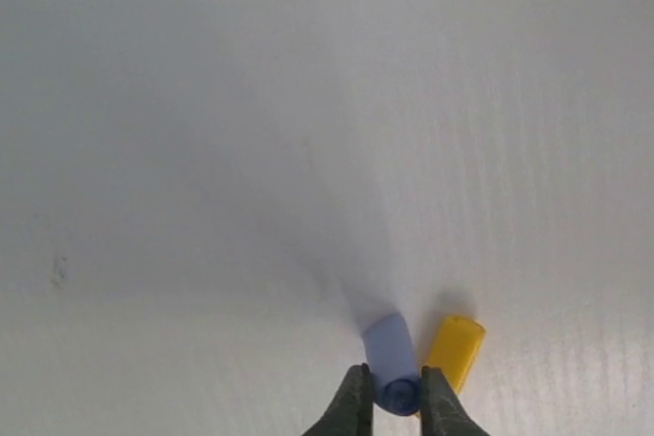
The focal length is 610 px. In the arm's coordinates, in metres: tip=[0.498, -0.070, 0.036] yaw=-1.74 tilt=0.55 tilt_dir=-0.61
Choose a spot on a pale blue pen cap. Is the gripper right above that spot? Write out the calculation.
Pale blue pen cap: pixel (384, 337)
Going straight down, the gripper lands at: (388, 354)
Gap right in the picture ≈ 0.000 m
Gap up in the picture ≈ 0.004 m
Picture right, in the arm's axes = (cos(yaw), sin(yaw)) = (cos(-1.74), sin(-1.74)) = (-0.168, -0.986)
Picture up, in the arm's axes = (-sin(yaw), cos(yaw)) = (0.986, -0.168)
Move = gap right × picture right + gap up × picture up = 0.000 × (-0.168, -0.986) + 0.004 × (0.986, -0.168) = (0.004, -0.001) m
New position = tip + move = (0.498, -0.070) + (0.004, -0.001) = (0.502, -0.071) m
Length of the move = √(0.004² + (-0.001)²) = 0.004 m
Lined up (within 0.02 m)? 0.004 < 0.02, so yes
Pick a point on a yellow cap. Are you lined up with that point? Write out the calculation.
Yellow cap: pixel (458, 335)
Going straight down, the gripper lands at: (388, 354)
Gap right in the picture ≈ 0.021 m
Gap up in the picture ≈ 0.004 m
Picture right, in the arm's axes = (cos(yaw), sin(yaw)) = (cos(-1.74), sin(-1.74)) = (-0.168, -0.986)
Picture up, in the arm's axes = (-sin(yaw), cos(yaw)) = (0.986, -0.168)
Move = gap right × picture right + gap up × picture up = 0.021 × (-0.168, -0.986) + 0.004 × (0.986, -0.168) = (0.000, -0.021) m
New position = tip + move = (0.498, -0.070) + (0.000, -0.021) = (0.498, -0.091) m
Length of the move = √(0.000² + (-0.021)²) = 0.021 m
Lined up (within 0.02 m)? 0.021 ≥ 0.02, so no
